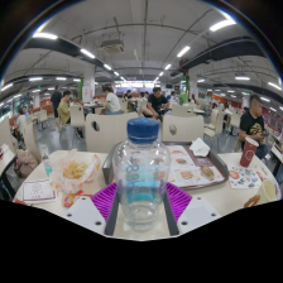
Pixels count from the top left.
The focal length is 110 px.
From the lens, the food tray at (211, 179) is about 282 millimeters away.
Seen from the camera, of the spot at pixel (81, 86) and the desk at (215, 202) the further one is the spot at pixel (81, 86).
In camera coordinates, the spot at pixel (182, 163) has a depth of 370 millimeters.
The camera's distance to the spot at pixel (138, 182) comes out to 86 millimeters.
